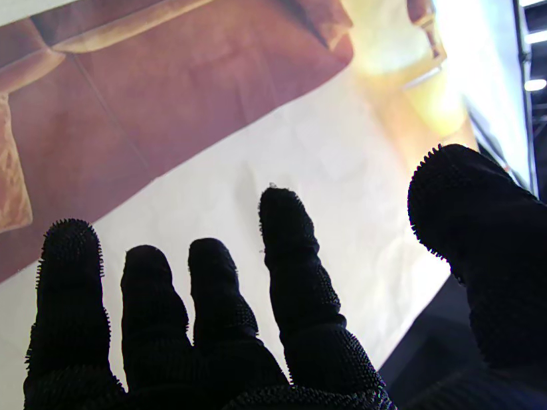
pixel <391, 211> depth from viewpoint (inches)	44
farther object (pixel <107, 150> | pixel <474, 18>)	pixel <474, 18>
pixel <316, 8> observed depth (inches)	35
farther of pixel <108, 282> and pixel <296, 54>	pixel <296, 54>
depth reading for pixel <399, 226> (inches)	44
